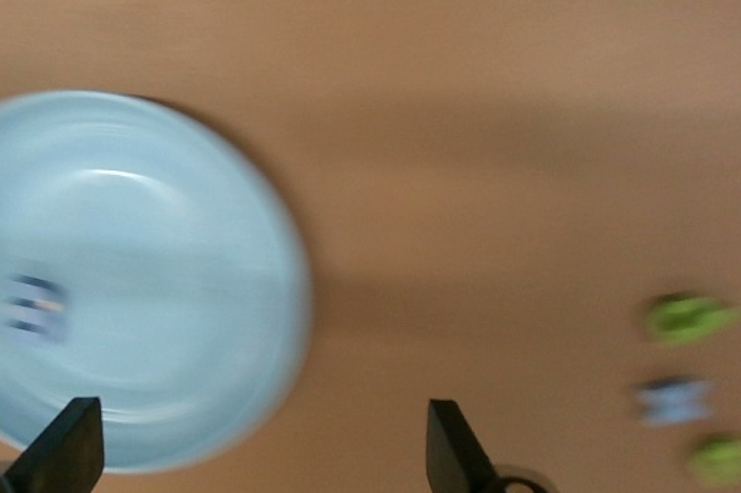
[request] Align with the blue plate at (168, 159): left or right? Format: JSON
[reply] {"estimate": "left"}
